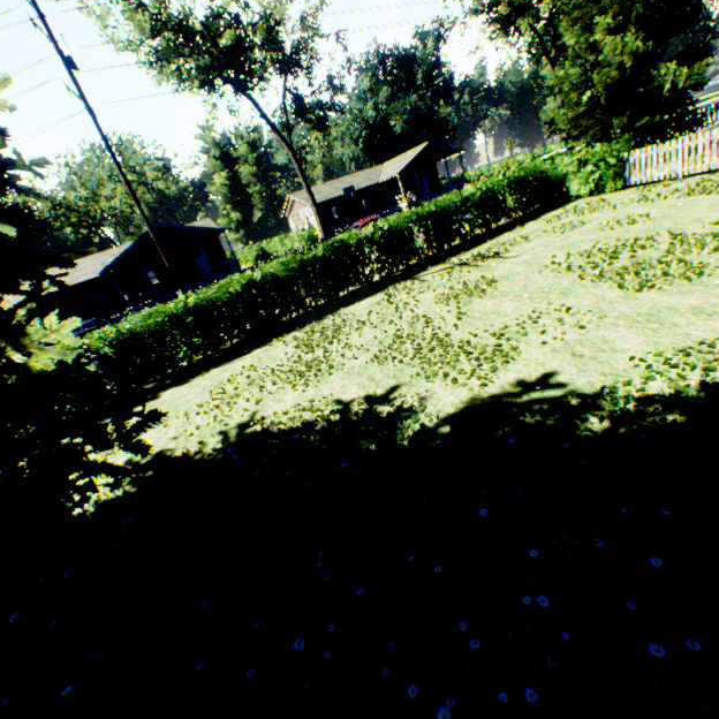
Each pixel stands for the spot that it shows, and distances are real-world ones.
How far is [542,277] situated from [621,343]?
4.03 metres

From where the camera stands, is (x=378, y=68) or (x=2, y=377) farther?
(x=378, y=68)

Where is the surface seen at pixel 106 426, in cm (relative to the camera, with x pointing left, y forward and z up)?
(338, 493, -90)

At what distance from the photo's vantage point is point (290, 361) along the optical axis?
9.20 m

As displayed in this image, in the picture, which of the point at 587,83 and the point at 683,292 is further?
the point at 587,83

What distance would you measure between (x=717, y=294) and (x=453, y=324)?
4.11m

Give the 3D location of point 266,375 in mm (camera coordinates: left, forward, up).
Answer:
(2201, 8737, -365)

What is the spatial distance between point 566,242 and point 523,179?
23.3 feet

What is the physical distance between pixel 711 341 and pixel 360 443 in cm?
464

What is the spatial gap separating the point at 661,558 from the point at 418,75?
230ft

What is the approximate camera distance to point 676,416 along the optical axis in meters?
3.79

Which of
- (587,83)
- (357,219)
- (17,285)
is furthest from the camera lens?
(357,219)

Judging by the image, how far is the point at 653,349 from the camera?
491 centimetres

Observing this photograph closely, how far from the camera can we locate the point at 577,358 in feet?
17.4

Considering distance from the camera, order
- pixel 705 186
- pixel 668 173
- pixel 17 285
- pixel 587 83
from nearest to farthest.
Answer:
pixel 17 285, pixel 705 186, pixel 668 173, pixel 587 83

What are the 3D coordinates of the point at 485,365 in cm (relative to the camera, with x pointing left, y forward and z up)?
(-203, 595, -10)

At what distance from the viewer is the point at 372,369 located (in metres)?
7.22

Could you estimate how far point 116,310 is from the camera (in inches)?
1398

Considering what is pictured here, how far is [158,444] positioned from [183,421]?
2.49 ft

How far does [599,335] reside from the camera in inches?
223

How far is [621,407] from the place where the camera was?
13.4 feet

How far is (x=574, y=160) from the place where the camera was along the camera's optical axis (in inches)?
620

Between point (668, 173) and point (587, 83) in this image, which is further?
point (587, 83)
